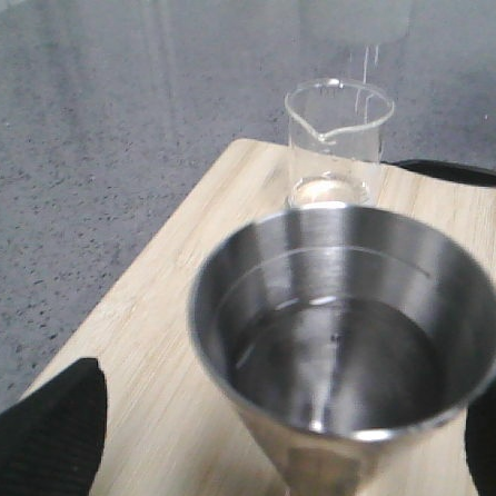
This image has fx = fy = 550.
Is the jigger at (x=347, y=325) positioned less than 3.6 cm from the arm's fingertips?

Yes

